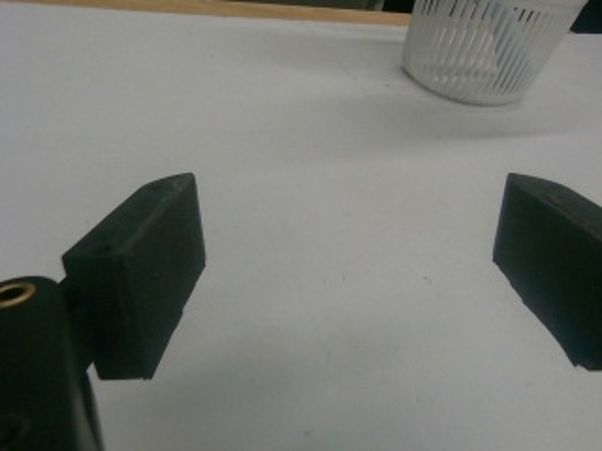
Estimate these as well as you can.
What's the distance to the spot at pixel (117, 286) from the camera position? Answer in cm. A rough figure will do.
roughly 7cm

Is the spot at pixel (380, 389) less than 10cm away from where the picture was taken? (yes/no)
no

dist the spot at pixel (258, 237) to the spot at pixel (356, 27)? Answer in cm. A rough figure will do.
roughly 33cm

